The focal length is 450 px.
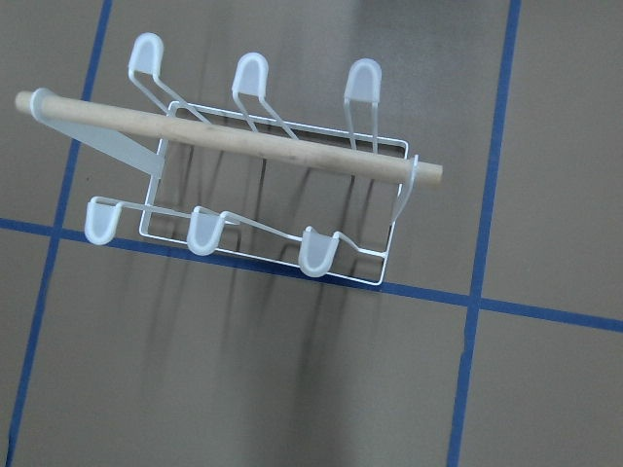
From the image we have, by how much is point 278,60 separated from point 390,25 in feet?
0.36

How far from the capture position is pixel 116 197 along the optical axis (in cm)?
43.7

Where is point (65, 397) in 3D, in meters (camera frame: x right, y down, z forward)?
(-0.232, 0.156, 0.422)

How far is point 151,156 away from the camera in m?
0.41

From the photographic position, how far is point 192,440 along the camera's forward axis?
40.6cm

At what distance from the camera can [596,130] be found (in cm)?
39.9

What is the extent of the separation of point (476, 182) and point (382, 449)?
0.25 metres

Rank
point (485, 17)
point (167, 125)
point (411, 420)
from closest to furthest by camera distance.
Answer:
point (167, 125)
point (411, 420)
point (485, 17)

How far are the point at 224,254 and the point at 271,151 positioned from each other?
19.5cm

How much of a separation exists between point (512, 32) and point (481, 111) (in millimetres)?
80

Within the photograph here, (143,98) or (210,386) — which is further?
(143,98)

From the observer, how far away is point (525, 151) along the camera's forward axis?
0.40m

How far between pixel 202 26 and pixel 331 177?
200 mm

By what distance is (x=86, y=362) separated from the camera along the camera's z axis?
42.3cm

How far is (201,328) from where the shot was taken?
0.42 meters

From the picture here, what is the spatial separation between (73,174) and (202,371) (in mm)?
231

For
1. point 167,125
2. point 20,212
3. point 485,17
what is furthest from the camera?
point 20,212

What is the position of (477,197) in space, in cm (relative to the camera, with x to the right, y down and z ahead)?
(14.7, -3.1, 40.3)

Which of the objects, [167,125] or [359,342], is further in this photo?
[359,342]

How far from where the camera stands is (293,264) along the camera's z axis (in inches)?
16.21

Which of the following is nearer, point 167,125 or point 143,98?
point 167,125

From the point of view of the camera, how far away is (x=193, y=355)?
0.41m

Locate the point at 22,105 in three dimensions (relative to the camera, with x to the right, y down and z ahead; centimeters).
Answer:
(-17.0, -7.4, 26.4)
